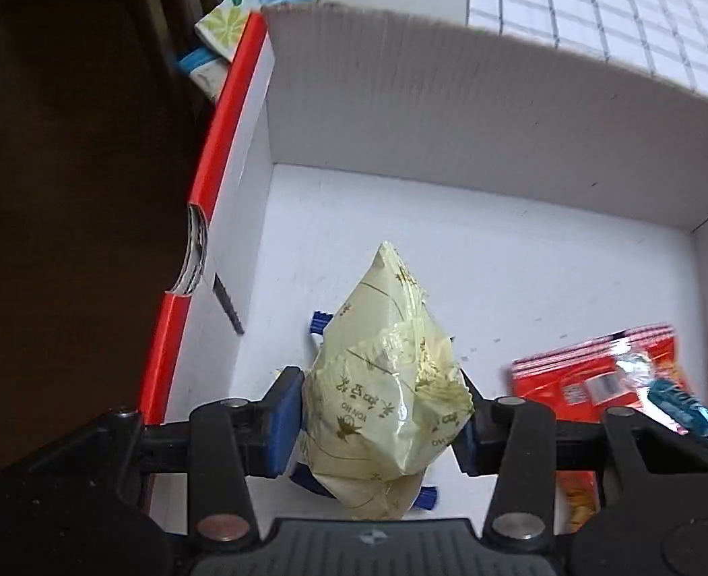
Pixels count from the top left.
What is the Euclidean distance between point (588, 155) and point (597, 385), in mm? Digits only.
116
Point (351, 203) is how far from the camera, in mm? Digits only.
266
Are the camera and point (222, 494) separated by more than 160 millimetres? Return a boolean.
False
